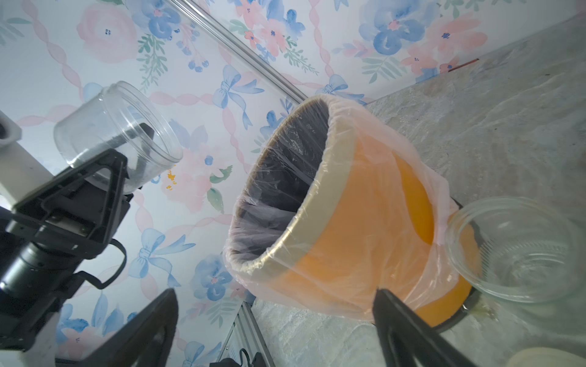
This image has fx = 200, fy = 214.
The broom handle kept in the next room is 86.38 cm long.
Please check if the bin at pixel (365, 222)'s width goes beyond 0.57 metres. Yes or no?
no

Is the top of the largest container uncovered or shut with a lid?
Uncovered, with no lid

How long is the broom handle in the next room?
86.38 cm

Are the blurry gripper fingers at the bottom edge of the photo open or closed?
The gripper is open, with a gap between its fingers.

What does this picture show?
An orange bin lined with a clear plastic bag stands on a grey surface by floral wallpaper, with a clear round container to the right and a black robot gripper holding a clear cup on the left.

